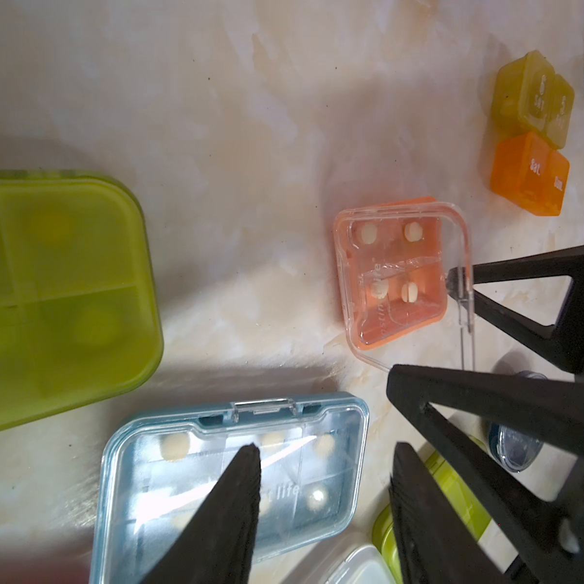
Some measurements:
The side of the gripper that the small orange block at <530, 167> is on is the right.
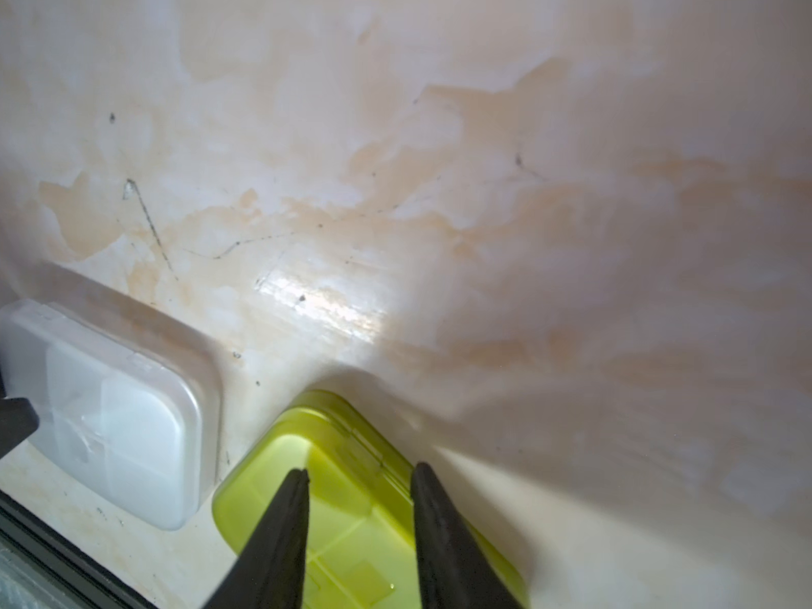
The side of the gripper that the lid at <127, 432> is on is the left.
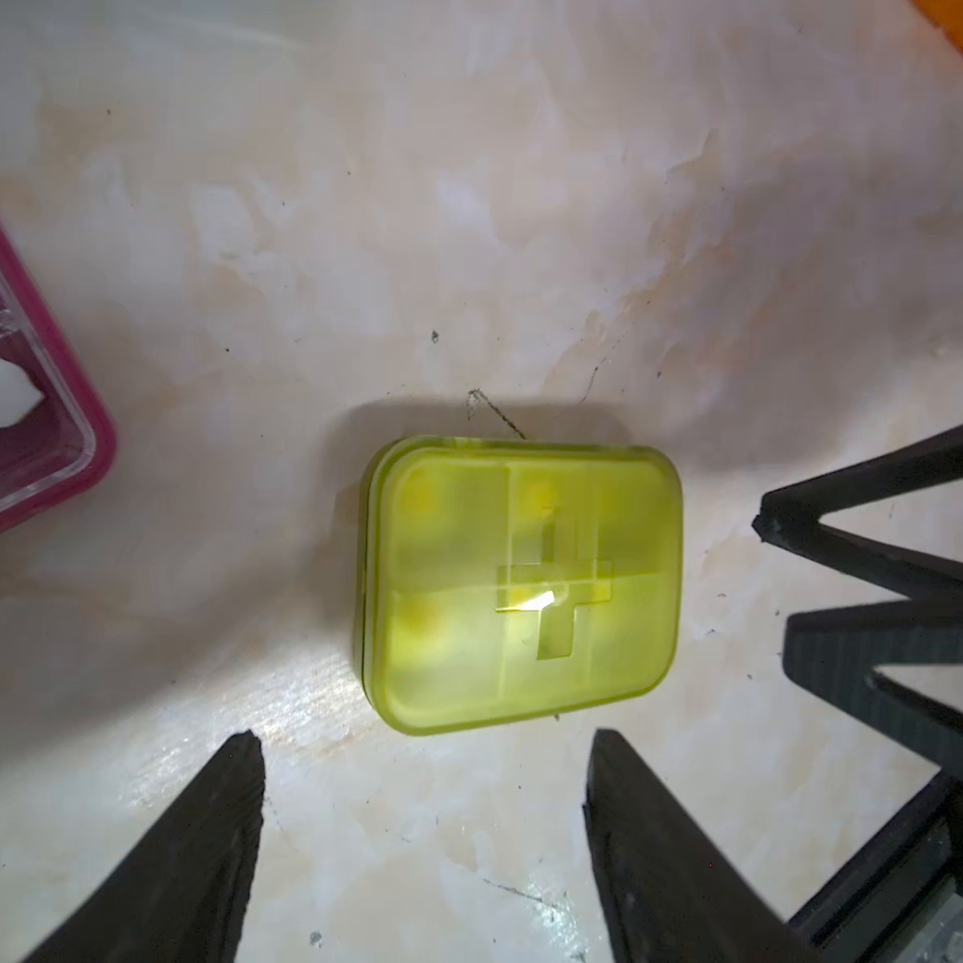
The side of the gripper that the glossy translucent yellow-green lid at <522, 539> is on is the right.
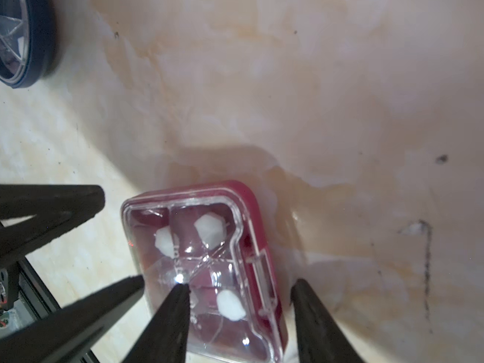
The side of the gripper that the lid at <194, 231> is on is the left.
